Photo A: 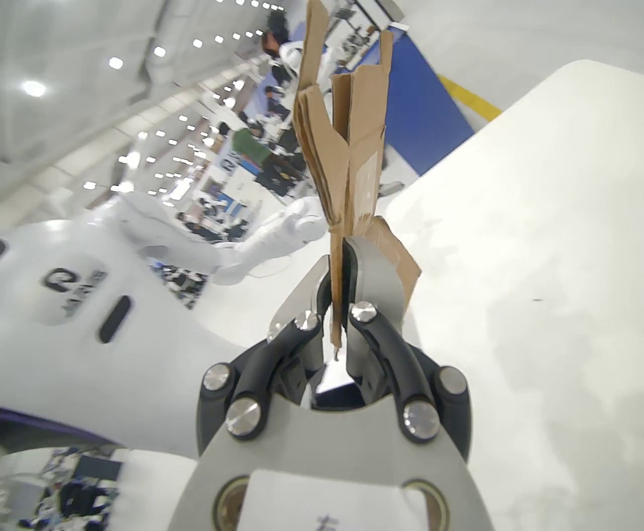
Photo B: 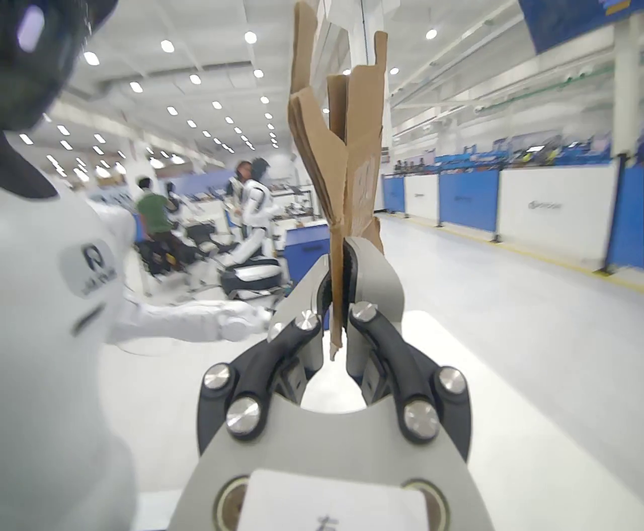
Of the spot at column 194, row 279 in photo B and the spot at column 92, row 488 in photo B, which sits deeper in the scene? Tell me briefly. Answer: The spot at column 194, row 279 in photo B is farther.
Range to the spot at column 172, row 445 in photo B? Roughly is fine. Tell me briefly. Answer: About 129 cm from the camera.
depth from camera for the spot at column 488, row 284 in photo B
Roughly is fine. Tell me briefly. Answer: It's roughly 254 cm from the lens.
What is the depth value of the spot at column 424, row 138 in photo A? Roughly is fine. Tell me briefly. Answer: That's 149 cm.
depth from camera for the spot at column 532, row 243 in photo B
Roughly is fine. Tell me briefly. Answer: 326 cm, roughly.
